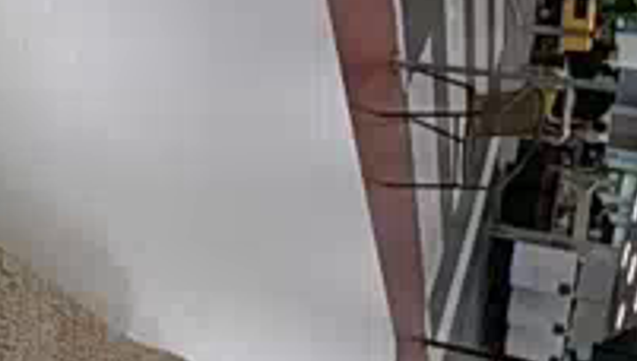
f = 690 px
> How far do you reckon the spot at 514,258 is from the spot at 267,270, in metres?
around 7.533 metres
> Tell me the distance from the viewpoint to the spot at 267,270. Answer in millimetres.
around 436 millimetres
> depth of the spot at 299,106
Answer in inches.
around 17.2 inches
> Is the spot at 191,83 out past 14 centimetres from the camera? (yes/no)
yes
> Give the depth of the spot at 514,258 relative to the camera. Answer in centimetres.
around 762.3 centimetres
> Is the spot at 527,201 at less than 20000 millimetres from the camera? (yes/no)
yes
